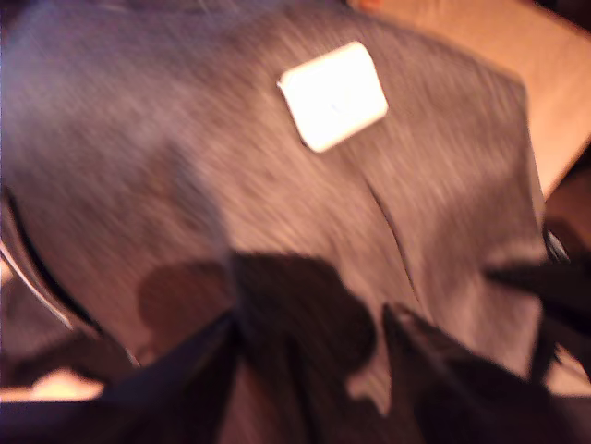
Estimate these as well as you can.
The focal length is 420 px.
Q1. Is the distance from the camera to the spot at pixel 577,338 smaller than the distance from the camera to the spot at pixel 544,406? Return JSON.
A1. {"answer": false}

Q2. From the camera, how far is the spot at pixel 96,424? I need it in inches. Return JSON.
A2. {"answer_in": 2.4}

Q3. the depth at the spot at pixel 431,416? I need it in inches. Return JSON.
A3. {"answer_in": 4.0}

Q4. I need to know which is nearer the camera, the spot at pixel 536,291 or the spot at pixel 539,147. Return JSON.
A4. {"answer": "spot at pixel 536,291"}

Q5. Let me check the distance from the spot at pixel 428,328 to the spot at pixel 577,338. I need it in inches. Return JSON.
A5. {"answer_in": 5.6}

